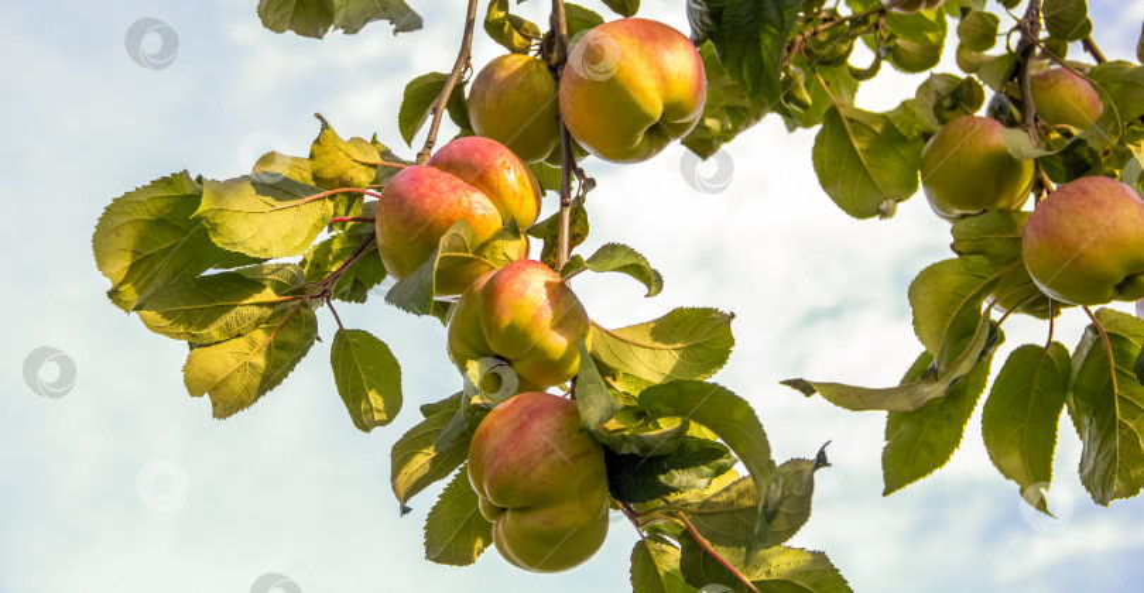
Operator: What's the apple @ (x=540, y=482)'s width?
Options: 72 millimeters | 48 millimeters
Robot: 72 millimeters
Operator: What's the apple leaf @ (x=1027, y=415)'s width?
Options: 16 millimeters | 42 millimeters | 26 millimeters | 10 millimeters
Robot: 42 millimeters
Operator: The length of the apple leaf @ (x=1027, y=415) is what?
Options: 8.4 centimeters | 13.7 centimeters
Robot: 8.4 centimeters
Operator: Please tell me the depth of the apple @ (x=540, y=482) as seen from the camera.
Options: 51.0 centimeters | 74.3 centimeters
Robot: 51.0 centimeters
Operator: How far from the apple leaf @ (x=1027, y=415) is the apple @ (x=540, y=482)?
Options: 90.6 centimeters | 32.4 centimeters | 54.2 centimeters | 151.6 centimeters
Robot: 32.4 centimeters
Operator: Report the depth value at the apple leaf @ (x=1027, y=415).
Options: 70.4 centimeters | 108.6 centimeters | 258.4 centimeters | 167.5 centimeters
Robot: 70.4 centimeters
